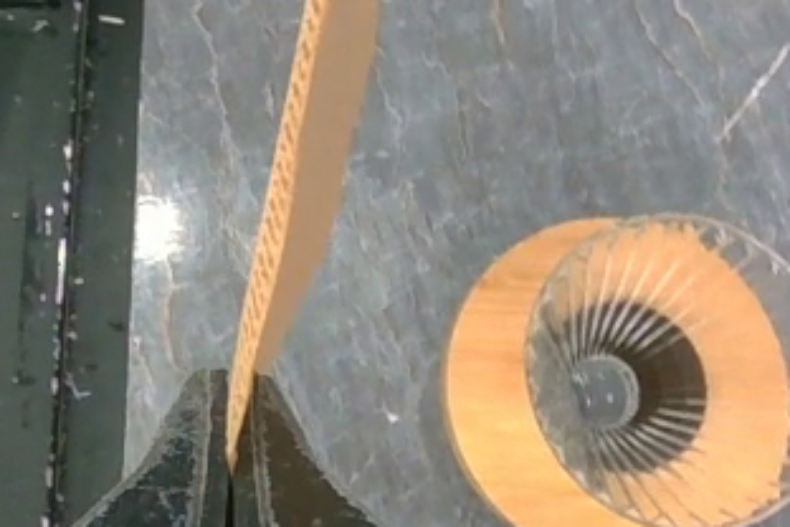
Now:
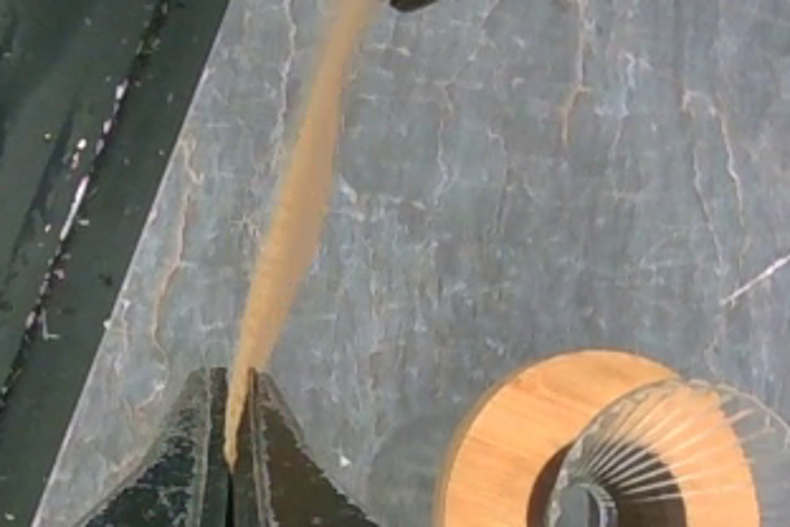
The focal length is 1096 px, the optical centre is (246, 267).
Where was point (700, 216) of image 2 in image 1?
[664, 66]
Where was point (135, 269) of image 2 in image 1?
[136, 307]
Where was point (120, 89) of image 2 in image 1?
[67, 149]
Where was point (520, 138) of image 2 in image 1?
[459, 56]
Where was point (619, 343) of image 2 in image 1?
[625, 215]
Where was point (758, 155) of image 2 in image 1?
out of view
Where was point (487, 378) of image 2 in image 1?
hidden
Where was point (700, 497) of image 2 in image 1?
[705, 331]
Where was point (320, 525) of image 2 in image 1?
on the gripper
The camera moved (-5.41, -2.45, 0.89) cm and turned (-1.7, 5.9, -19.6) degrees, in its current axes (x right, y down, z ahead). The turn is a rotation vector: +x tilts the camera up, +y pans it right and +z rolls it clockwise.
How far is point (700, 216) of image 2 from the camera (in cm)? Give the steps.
Same point in image 1: (664, 66)
Lens distortion: small
With the camera's turn undone = (664, 66) rotated by (1.7, -5.9, 19.6) degrees = (589, 169)
Disparity in x = 589 - 700 = -111 px
Pixels from centre = 589 - 246 = 343 px
Depth = (focal length * move right - pixels from centre * move ahead) / disparity = (1096 * (-5.41) - 343 * 0.89) / (-111) = (-5929.36 - 305.27) / (-111) = -6234.63 / (-111) = 56.2 cm
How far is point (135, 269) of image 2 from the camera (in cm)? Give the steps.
Same point in image 1: (136, 307)
Lens distortion: small
With the camera's turn undone = (136, 307) rotated by (1.7, -5.9, 19.6) degrees = (21, 216)
Disparity in x = 21 - 135 = -114 px
Pixels from centre = 21 - 246 = -225 px
Depth = (focal length * move right - pixels from centre * move ahead) / disparity = (1096 * (-5.41) - (-225) * 0.89) / (-114) = (-5929.36 - (-200.25)) / (-114) = -5729.11 / (-114) = 50.3 cm
